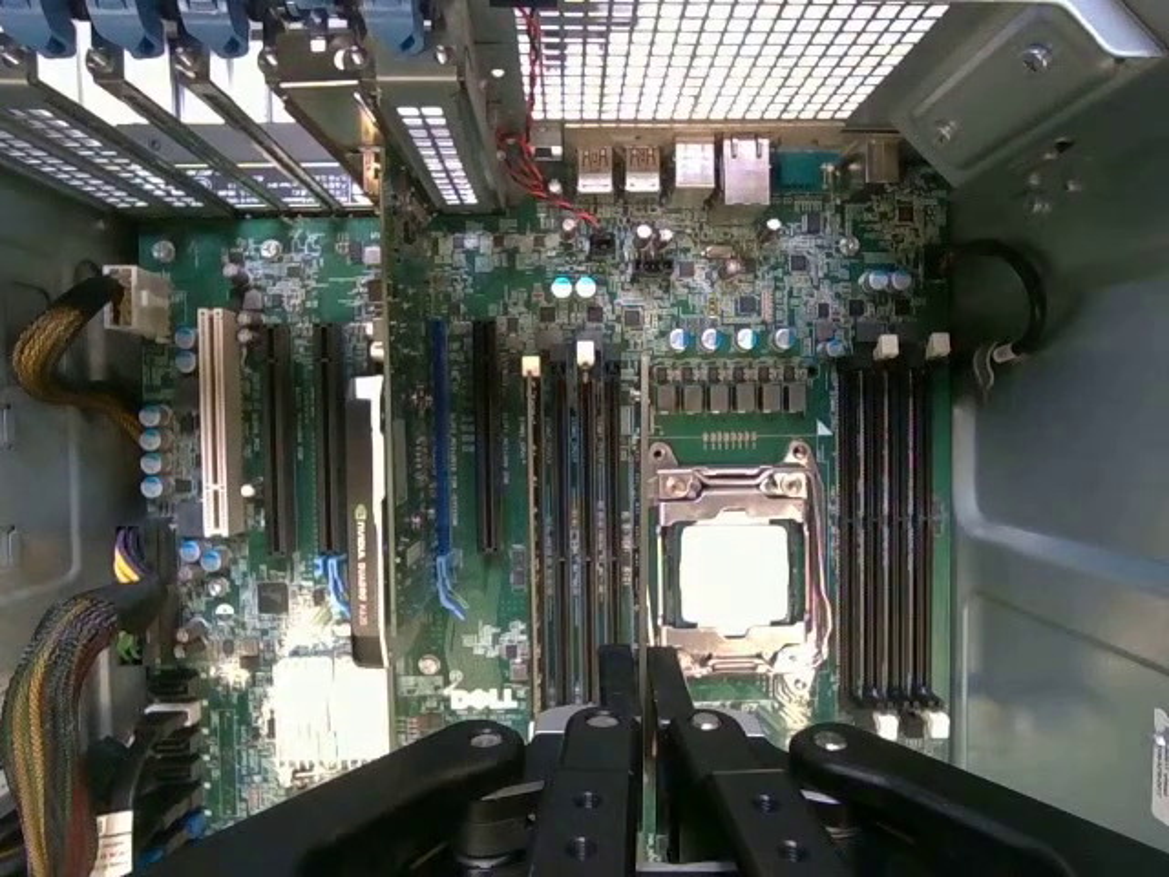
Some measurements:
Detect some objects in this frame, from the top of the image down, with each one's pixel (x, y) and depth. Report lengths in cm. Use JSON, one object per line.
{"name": "red wire", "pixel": [519, 159], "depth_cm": 26.2}
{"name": "black cable", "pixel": [1029, 276], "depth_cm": 23.7}
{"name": "multicolored cable bundle", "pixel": [41, 346], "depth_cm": 21.3}
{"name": "green computer motherboard", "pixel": [457, 430], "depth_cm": 28.6}
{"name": "black RAM module", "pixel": [559, 479], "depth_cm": 28.3}
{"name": "black cable", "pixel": [154, 726], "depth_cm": 26.8}
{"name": "multicolored cable bundle", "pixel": [41, 733], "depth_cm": 20.2}

